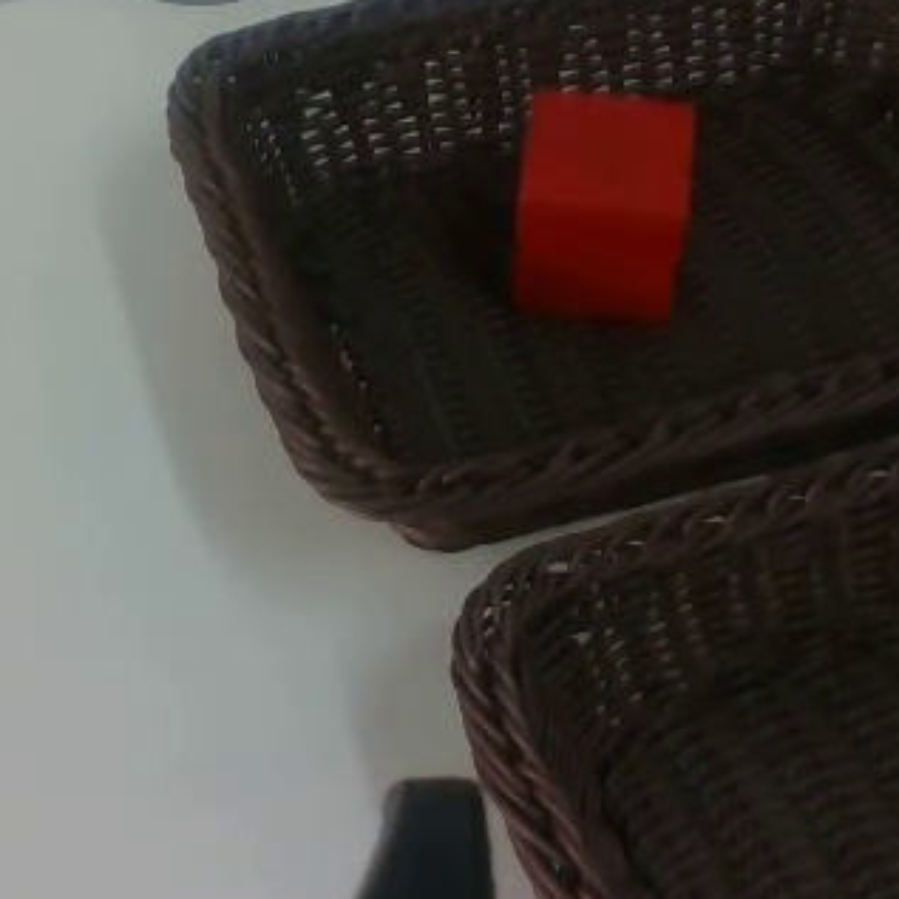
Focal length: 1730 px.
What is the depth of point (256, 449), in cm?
54.2
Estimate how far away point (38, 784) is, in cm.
47.5
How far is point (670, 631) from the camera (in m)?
0.465
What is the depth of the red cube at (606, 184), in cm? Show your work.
True size ≈ 6.8 cm
Endpoints: (591, 319), (616, 96)
Size in pixels = sqrt((616 - 591)^2 + (319 - 96)^2) = 224 px
Distance from the camera = focal length * true size / size in pixels = 1730 * 6.8 / 224 = 52.5 cm
